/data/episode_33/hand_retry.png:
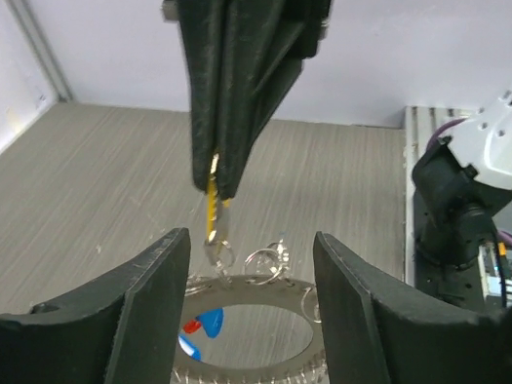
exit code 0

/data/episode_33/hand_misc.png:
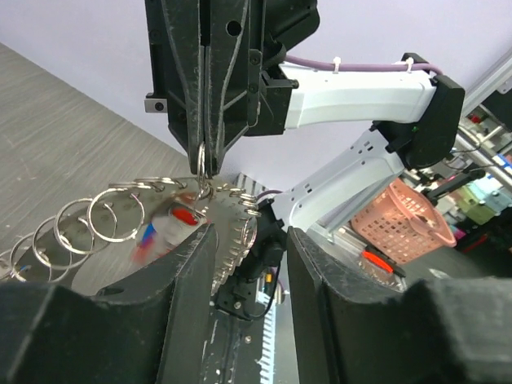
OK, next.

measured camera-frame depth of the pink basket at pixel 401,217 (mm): 922
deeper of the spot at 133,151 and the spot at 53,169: spot at 133,151
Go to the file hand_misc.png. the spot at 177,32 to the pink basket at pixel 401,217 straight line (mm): 899
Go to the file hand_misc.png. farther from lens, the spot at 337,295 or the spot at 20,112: spot at 20,112
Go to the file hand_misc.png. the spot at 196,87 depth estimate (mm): 160
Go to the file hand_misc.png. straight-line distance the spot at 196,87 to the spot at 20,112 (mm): 552
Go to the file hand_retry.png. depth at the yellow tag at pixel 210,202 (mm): 154
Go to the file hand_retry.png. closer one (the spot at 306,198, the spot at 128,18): spot at 306,198
